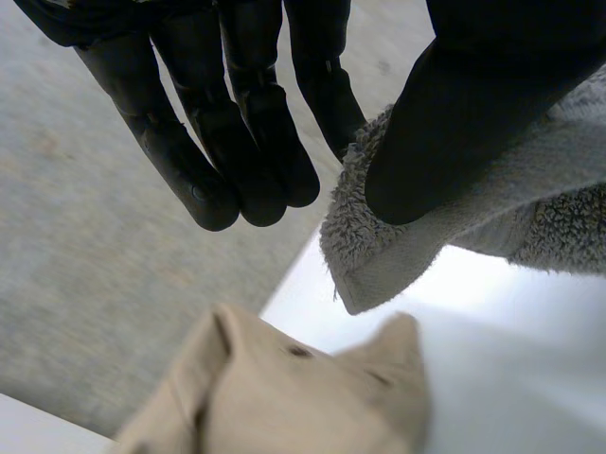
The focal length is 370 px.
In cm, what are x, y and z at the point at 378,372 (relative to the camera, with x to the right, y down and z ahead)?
(6.6, 12.6, 32.7)

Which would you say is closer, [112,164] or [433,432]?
[433,432]

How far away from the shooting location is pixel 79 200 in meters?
0.493

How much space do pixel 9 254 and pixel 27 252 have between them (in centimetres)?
1.9

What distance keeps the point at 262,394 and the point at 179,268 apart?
32.7 cm

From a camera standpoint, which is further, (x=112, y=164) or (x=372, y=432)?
(x=112, y=164)

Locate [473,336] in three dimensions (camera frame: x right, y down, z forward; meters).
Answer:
(0.151, 0.095, 0.329)

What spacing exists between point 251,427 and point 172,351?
0.324 m

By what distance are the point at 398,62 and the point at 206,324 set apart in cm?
72.1

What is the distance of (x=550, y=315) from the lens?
294 millimetres

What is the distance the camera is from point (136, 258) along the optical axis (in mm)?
538

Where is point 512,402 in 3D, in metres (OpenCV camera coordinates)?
(0.154, 0.128, 0.272)

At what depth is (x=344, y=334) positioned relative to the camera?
482 mm

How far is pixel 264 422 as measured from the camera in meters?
0.282

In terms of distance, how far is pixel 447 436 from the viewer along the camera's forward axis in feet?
0.934

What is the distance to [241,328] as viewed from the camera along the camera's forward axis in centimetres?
32.8

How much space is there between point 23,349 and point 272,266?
36.2 centimetres

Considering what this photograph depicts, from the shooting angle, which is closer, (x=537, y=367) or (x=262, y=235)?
(x=537, y=367)

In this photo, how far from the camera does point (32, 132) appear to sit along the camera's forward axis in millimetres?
473

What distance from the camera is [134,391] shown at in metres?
0.532

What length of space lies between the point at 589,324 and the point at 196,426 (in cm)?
30.1
